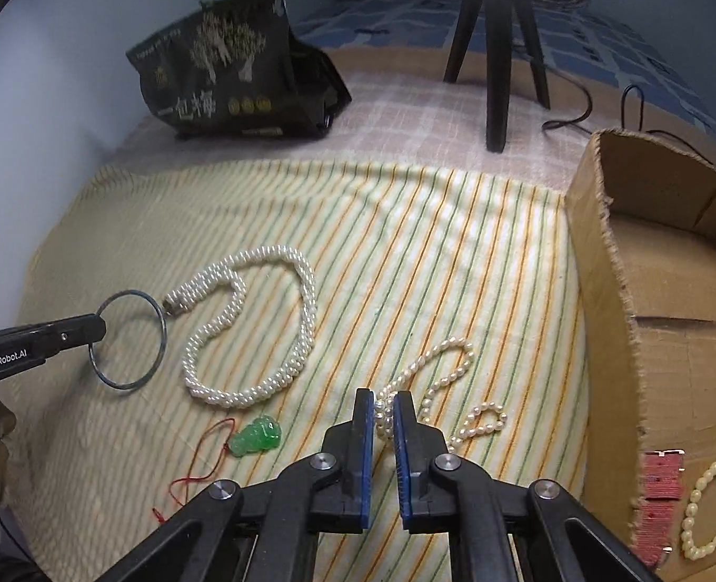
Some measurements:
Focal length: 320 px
Give the depth of point <497, 350> relative to the camera. Answer in millimetres. Reply in plain English.
Roughly 144 mm from the viewpoint.
Point <608, 489> — depth? Answer in millimetres. Reply in plain English.
75 mm, roughly.
Which has the lower depth value, point <339, 284> or point <467, 374>? Reply in plain English.
Point <467, 374> is nearer.
Need to know the nearer one: point <514, 123> or point <416, 386>. Reply in plain English.
I'd say point <416, 386>.
How far off is point <411, 193> from whoever took this picture? Answer in millimetres. Reply in plain English.
198 mm, roughly.
